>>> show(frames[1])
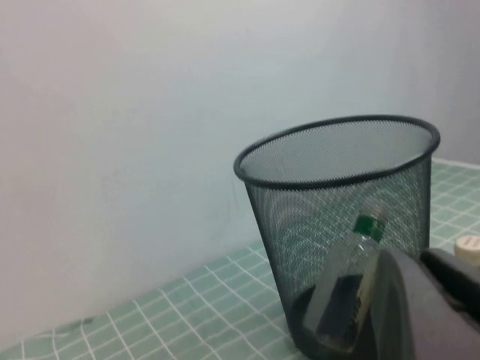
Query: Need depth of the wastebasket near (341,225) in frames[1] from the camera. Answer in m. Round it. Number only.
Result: 0.49
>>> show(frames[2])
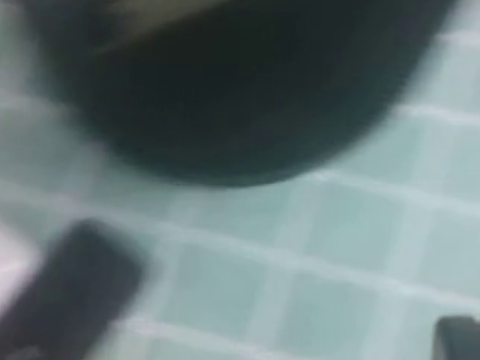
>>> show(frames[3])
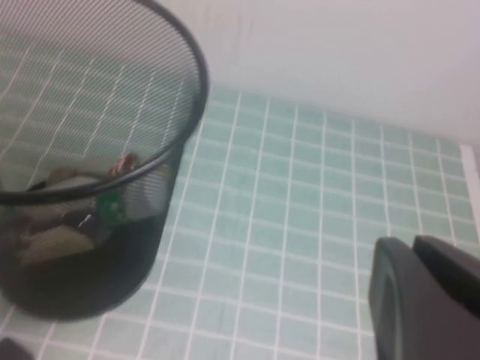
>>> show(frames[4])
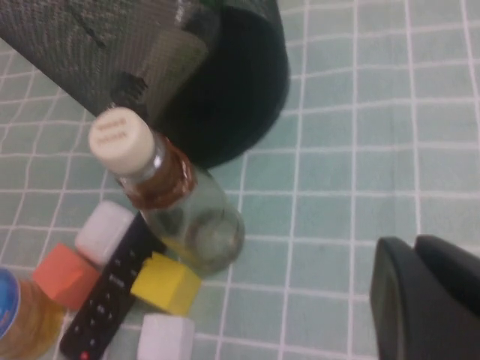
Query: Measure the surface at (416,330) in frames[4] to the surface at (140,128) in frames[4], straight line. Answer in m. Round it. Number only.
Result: 0.21
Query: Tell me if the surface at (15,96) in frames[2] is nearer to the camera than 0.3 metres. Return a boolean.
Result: false
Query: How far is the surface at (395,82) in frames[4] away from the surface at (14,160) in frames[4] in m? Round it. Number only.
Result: 0.48
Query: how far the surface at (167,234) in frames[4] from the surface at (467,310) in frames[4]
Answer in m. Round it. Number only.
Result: 0.26
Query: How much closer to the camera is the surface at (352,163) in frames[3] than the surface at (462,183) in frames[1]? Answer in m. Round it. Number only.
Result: 0.16
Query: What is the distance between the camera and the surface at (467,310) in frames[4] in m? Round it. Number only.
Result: 0.08
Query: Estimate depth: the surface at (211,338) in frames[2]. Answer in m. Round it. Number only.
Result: 0.40
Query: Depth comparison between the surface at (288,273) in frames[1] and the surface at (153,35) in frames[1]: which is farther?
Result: surface at (153,35) in frames[1]
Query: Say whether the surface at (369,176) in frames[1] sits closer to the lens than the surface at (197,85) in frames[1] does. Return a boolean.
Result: true
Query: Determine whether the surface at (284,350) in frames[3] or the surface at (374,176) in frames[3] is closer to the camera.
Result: surface at (284,350) in frames[3]
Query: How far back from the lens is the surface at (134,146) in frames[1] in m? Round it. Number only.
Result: 0.73
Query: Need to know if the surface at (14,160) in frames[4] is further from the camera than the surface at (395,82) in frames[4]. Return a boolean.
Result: true
